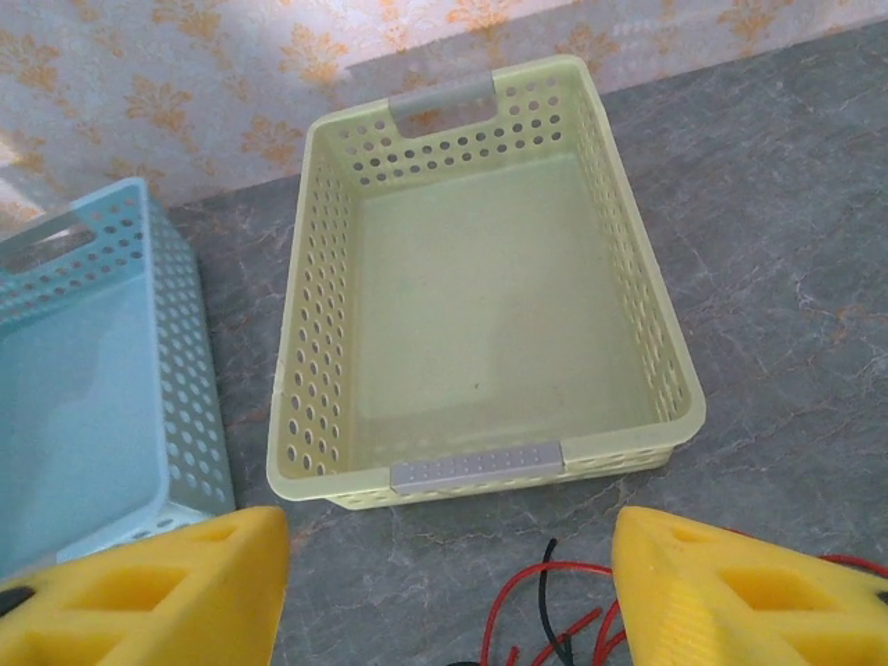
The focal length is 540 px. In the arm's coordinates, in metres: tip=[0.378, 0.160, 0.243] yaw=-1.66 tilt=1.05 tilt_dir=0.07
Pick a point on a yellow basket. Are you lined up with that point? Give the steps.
Yellow basket: pixel (479, 305)
Spot straight below the gripper: (565, 628)
Error right in the picture ≈ -0.037 m
Error up in the picture ≈ 0.203 m
Picture right, in the arm's axes = (cos(yaw), sin(yaw)) = (cos(-1.66), sin(-1.66)) = (-0.089, -0.996)
Picture up, in the arm's axes = (-sin(yaw), cos(yaw)) = (0.996, -0.089)
Move = error right * picture right + error up * picture up = -0.037 * (-0.089, -0.996) + 0.203 * (0.996, -0.089) = (0.205, 0.019) m
Target = tip + move = (0.378, 0.160) + (0.205, 0.019) = (0.583, 0.179) m
Distance to move = sqrt(0.205^2 + 0.019^2) = 0.206 m
Lined up (within 0.02 m)? 0.206 >= 0.02, so no
